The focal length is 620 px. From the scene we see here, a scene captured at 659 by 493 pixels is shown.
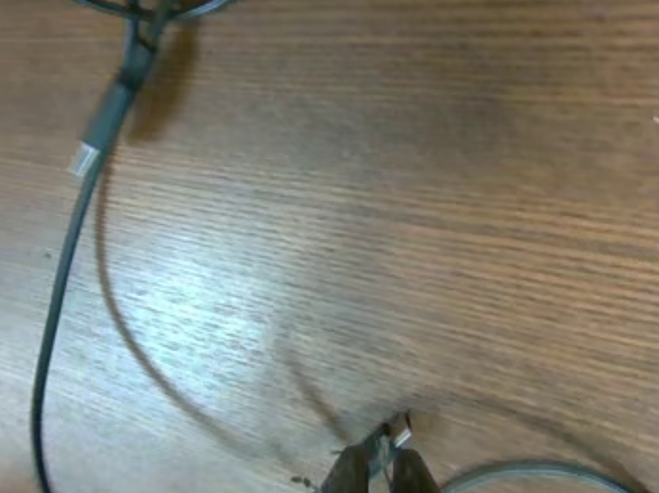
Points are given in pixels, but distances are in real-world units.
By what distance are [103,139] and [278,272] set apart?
8.3 centimetres

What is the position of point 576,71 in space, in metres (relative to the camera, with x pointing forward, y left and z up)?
(0.130, -0.054, 0.038)

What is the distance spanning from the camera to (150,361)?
24.1 cm

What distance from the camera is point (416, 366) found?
0.568ft

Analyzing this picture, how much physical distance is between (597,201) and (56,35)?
19.0 centimetres

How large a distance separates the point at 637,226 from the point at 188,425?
0.583ft

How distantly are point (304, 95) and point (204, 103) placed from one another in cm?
3.8

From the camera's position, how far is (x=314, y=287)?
0.613ft

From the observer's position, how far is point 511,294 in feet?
0.497

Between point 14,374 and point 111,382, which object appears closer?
point 111,382

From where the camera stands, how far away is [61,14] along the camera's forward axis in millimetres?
220

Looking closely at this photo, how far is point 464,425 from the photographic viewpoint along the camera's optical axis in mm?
169

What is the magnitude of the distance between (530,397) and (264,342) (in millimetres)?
88

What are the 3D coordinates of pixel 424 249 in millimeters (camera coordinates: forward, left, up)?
(162, -25, -1)

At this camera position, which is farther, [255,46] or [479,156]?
[255,46]

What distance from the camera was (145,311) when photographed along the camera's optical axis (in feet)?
0.773

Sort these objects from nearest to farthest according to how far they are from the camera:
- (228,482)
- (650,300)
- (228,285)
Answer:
(650,300) < (228,285) < (228,482)

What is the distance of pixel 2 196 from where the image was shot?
268mm

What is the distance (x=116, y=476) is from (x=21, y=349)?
72 millimetres

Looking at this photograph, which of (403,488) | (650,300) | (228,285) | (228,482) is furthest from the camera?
(228,482)

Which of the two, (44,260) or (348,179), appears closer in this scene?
(348,179)

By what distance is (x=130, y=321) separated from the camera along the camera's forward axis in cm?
24.2

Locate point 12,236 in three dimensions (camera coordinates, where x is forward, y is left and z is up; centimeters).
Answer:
(27.2, 13.2, 0.4)
